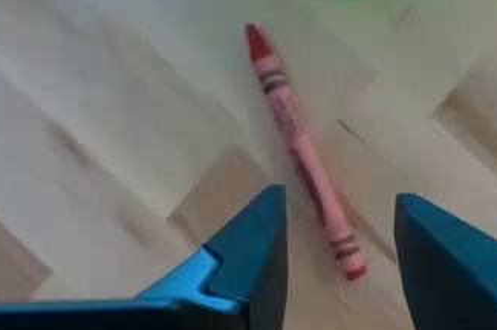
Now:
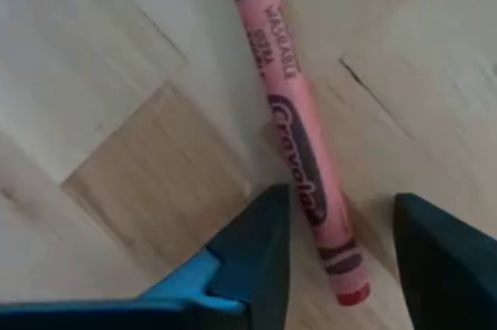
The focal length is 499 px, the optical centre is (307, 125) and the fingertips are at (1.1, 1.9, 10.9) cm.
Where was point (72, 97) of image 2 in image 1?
[173, 160]
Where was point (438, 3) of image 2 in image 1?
[390, 81]
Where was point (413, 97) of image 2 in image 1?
[383, 138]
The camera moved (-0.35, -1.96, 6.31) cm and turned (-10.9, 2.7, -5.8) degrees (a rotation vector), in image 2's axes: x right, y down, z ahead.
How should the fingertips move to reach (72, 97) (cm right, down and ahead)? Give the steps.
In image 1: (173, 160)
Lens distortion: small
Without the rotation = (173, 160) rotated by (10.9, -2.7, 5.8) degrees = (148, 49)
Parallax in x = 148 − 72 = 76 px
Pixels from centre = 148 − 307 = -159 px
Depth = (focal length × move right − pixels from centre × move ahead) ÷ parallax = (499 × (-0.35) − (-159) × 6.31) ÷ 76 = (-174.65 − (-1003.29)) ÷ 76 = 828.64 ÷ 76 = 10.9 cm
Right of the camera = (x − centre x) × depth ÷ focal length = (72 − 307) × 10.9 ÷ 499 = -5.1 cm
Down from the camera = (y − centre y) × depth ÷ focal length = (97 − 125) × 10.9 ÷ 499 = -0.6 cm
From the fingertips = (right, down, depth) − fingertips = (-5.1, -0.6, 10.9) − (1.1, 1.9, 10.9) = (-6.2, -2.5, 0.0) cm
Would the fingertips close on that exact spot? no
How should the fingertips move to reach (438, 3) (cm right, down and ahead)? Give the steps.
In image 1: (390, 81)
Lens distortion: small
Without the rotation = (390, 81) rotated by (10.9, -2.7, 5.8) degrees = (377, -9)
Parallax in x = 377 − 438 = -61 px
Pixels from centre = 377 − 307 = 70 px
Depth = (focal length × move right − pixels from centre × move ahead) ÷ parallax = (499 × (-0.35) − 70 × 6.31) ÷ (-61) = (-174.65 − 441.7) ÷ (-61) = -616.35 ÷ (-61) = 10.1 cm
Right of the camera = (x − centre x) × depth ÷ focal length = (438 − 307) × 10.1 ÷ 499 = 2.7 cm
Down from the camera = (y − centre y) × depth ÷ focal length = (3 − 125) × 10.1 ÷ 499 = -2.5 cm
From the fingertips = (right, down, depth) − fingertips = (2.7, -2.5, 10.1) − (1.1, 1.9, 10.9) = (1.6, -4.4, -0.8) cm
Would the fingertips close on that exact spot? no
